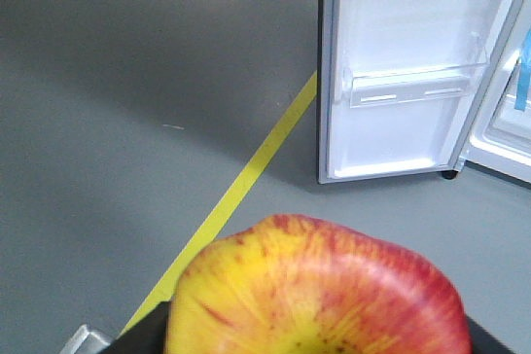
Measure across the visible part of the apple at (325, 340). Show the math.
Real size ~ 6.1 cm
Endpoints: (165, 340), (469, 340)
Size in the image = 469 - 165 = 304 px
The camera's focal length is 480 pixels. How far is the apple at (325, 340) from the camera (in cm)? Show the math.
Distance from the camera = focal length * real size / size in the image = 480 * 6.1 / 304 = 9.6 cm
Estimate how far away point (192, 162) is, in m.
1.446
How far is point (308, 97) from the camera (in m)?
1.591
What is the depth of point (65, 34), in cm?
178.6
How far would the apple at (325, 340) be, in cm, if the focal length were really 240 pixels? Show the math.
Distance from the camera = focal length * real size / size in the image = 240 * 6.1 / 304 = 4.8 cm
